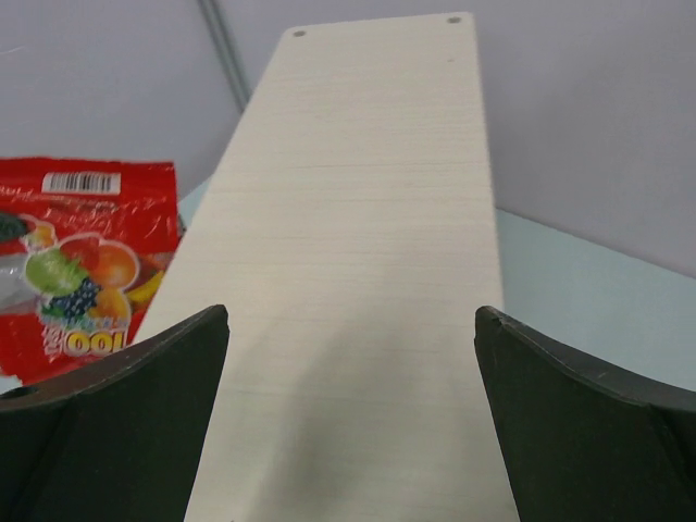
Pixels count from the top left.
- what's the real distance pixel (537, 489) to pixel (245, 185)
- About 10.2 inches
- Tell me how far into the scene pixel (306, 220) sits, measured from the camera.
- About 10.7 inches
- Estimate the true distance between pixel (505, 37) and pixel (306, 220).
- About 16.2 inches
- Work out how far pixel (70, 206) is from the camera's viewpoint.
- About 11.8 inches
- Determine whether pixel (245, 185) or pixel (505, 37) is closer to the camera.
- Pixel (245, 185)
